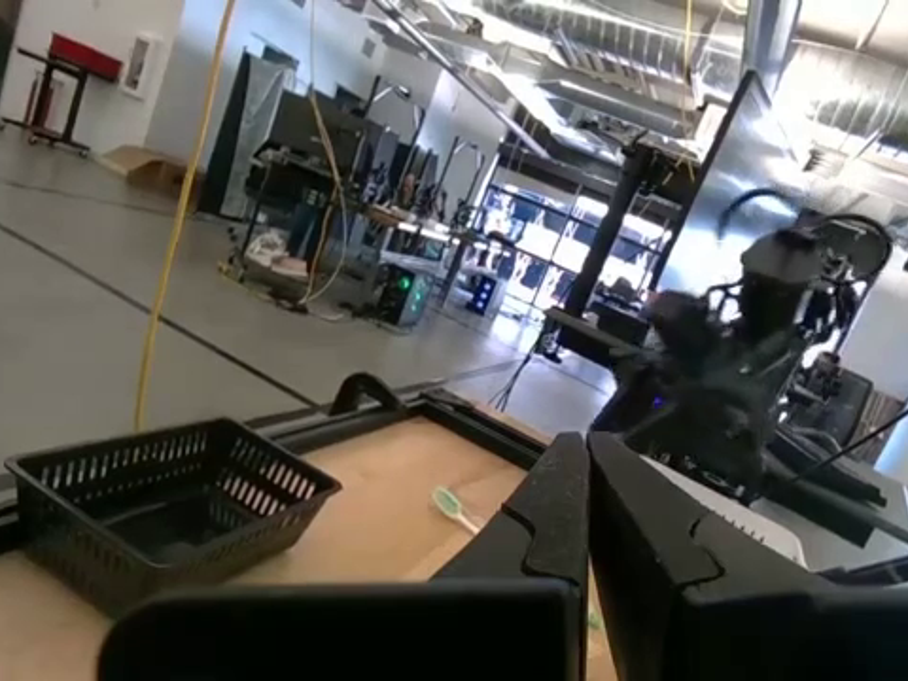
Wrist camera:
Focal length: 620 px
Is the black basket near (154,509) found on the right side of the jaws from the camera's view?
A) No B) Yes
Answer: A
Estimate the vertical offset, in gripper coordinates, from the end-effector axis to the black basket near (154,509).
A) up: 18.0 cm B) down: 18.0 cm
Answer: B
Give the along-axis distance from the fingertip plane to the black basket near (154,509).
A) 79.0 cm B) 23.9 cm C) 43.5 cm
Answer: B
